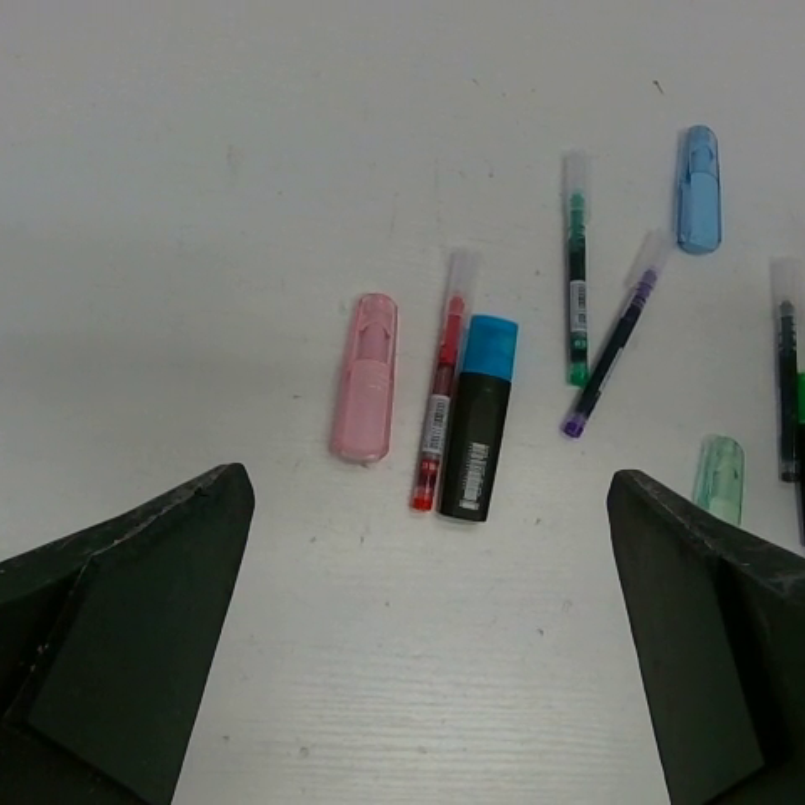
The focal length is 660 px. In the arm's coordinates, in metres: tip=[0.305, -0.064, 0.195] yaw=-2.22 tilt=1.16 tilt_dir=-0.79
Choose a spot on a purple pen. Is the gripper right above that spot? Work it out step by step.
Purple pen: pixel (611, 346)
Spot straight below the gripper: (332, 534)
Error right in the picture: about 0.148 m
Error up in the picture: about 0.106 m
Picture right, in the arm's axes = (cos(yaw), sin(yaw)) = (cos(-2.22), sin(-2.22)) = (-0.605, -0.797)
Picture up, in the arm's axes = (-sin(yaw), cos(yaw)) = (0.797, -0.605)
Move = error right * picture right + error up * picture up = 0.148 * (-0.605, -0.797) + 0.106 * (0.797, -0.605) = (-0.005, -0.182) m
Target = tip + move = (0.305, -0.064) + (-0.005, -0.182) = (0.300, -0.246) m
Distance to move = sqrt((-0.005)^2 + (-0.182)^2) = 0.182 m
Lined up (within 0.02 m)? 0.182 >= 0.02, so no
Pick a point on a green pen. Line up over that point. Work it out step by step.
Green pen: pixel (576, 287)
Spot straight below the gripper: (332, 534)
Error right in the picture: about 0.126 m
Error up in the picture: about 0.137 m
Picture right, in the arm's axes = (cos(yaw), sin(yaw)) = (cos(-2.22), sin(-2.22)) = (-0.605, -0.797)
Picture up, in the arm's axes = (-sin(yaw), cos(yaw)) = (0.797, -0.605)
Move = error right * picture right + error up * picture up = 0.126 * (-0.605, -0.797) + 0.137 * (0.797, -0.605) = (0.033, -0.183) m
Target = tip + move = (0.305, -0.064) + (0.033, -0.183) = (0.338, -0.247) m
Distance to move = sqrt(0.033^2 + (-0.183)^2) = 0.186 m
Already lined up (within 0.02 m)? 0.186 >= 0.02, so no
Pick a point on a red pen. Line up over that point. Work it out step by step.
Red pen: pixel (440, 403)
Spot straight below the gripper: (332, 534)
Error right in the picture: about 0.050 m
Error up in the picture: about 0.065 m
Picture right, in the arm's axes = (cos(yaw), sin(yaw)) = (cos(-2.22), sin(-2.22)) = (-0.605, -0.797)
Picture up, in the arm's axes = (-sin(yaw), cos(yaw)) = (0.797, -0.605)
Move = error right * picture right + error up * picture up = 0.050 * (-0.605, -0.797) + 0.065 * (0.797, -0.605) = (0.022, -0.079) m
Target = tip + move = (0.305, -0.064) + (0.022, -0.079) = (0.327, -0.143) m
Distance to move = sqrt(0.022^2 + (-0.079)^2) = 0.082 m
Already lined up (within 0.02 m)? 0.082 >= 0.02, so no
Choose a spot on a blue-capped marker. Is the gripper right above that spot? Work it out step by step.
Blue-capped marker: pixel (475, 416)
Spot straight below the gripper: (332, 534)
Error right in the picture: about 0.066 m
Error up in the picture: about 0.057 m
Picture right, in the arm's axes = (cos(yaw), sin(yaw)) = (cos(-2.22), sin(-2.22)) = (-0.605, -0.797)
Picture up, in the arm's axes = (-sin(yaw), cos(yaw)) = (0.797, -0.605)
Move = error right * picture right + error up * picture up = 0.066 * (-0.605, -0.797) + 0.057 * (0.797, -0.605) = (0.005, -0.087) m
Target = tip + move = (0.305, -0.064) + (0.005, -0.087) = (0.310, -0.151) m
Distance to move = sqrt(0.005^2 + (-0.087)^2) = 0.087 m
Lined up (within 0.02 m)? 0.087 >= 0.02, so no
